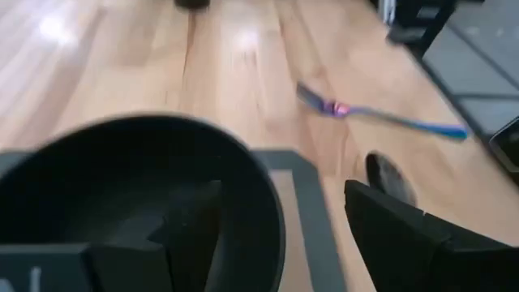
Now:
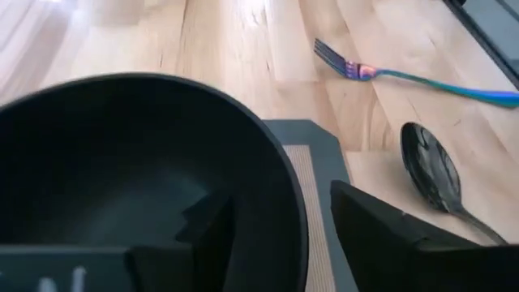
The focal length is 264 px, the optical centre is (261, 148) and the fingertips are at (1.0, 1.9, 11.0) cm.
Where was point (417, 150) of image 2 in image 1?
[378, 175]
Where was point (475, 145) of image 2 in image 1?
[430, 171]
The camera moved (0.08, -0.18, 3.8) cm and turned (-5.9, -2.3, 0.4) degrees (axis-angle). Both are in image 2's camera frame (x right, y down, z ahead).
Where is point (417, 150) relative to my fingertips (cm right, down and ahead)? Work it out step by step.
Same point in image 1: (378, 175)
Lens distortion: small
With the camera's turn undone = (378, 175) rotated by (5.9, 2.3, -0.4) degrees = (390, 147)
Parallax in x = 390 - 417 = -27 px
Pixels from centre = 390 - 261 = 129 px
Depth = (focal length * move right - pixels from centre * move ahead) / parallax = (264 * 0.08 - 129 * 3.8) / (-27) = (21.12 - 490.2) / (-27) = -469.08 / (-27) = 17.4 cm
Right of the camera = (x - centre x) * depth / focal length = (417 - 261) * 17.4 / 264 = 10.3 cm
Down from the camera = (y - centre y) * depth / focal length = (150 - 148) * 17.4 / 264 = 0.1 cm
Offset = (right, down, depth) - fingertips = (10.3, 0.1, 17.4) - (1.0, 1.9, 11.0) = (9.3, -1.8, 6.4) cm
Is that point where the fingertips would close? no
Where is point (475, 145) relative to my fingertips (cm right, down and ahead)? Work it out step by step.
Same point in image 1: (430, 171)
Lens distortion: small
With the camera's turn undone = (430, 171) rotated by (5.9, 2.3, -0.4) degrees = (445, 143)
Parallax in x = 445 - 475 = -30 px
Pixels from centre = 445 - 261 = 184 px
Depth = (focal length * move right - pixels from centre * move ahead) / parallax = (264 * 0.08 - 184 * 3.8) / (-30) = (21.12 - 699.2) / (-30) = -678.08 / (-30) = 22.6 cm
Right of the camera ≈ 18.6 cm
Down from the camera ≈ -0.3 cm
Offset = (right, down, depth) - fingertips = (18.6, -0.3, 22.6) - (1.0, 1.9, 11.0) = (17.6, -2.2, 11.6) cm
Is that point where the fingertips would close? no
